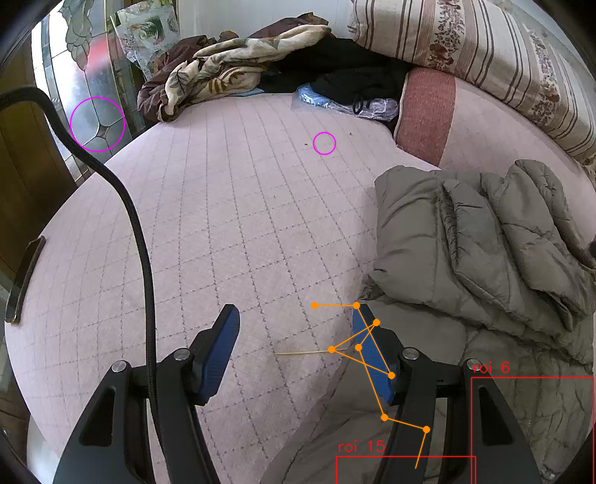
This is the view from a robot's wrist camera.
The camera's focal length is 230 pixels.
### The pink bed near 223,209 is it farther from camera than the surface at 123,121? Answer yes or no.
no

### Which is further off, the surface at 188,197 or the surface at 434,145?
the surface at 434,145

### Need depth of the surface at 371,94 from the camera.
42.4 centimeters

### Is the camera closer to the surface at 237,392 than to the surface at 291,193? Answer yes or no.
yes

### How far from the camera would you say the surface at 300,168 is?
31.1 centimeters

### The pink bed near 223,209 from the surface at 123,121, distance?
77.9 centimeters

